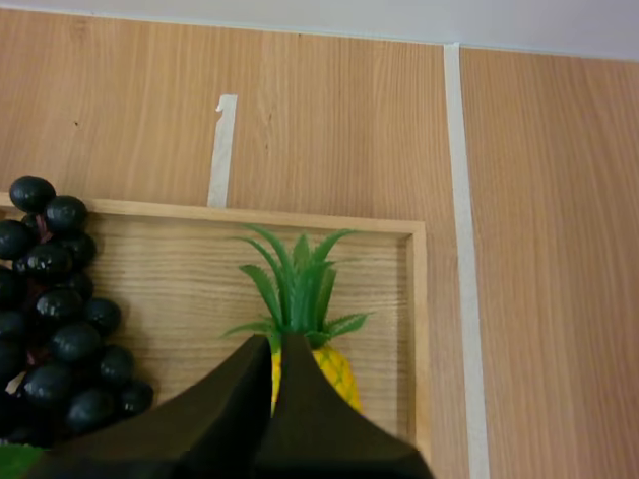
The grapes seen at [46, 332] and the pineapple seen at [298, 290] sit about 123 mm from each other.
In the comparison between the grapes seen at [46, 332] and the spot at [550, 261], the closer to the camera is the grapes seen at [46, 332].
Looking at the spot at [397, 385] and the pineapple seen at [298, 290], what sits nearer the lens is the pineapple seen at [298, 290].
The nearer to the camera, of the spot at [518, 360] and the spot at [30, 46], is the spot at [518, 360].
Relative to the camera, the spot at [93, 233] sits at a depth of 236 mm.
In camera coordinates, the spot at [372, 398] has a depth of 223 mm.
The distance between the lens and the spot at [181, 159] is 263 mm.
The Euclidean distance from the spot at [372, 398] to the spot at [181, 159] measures 193 mm.
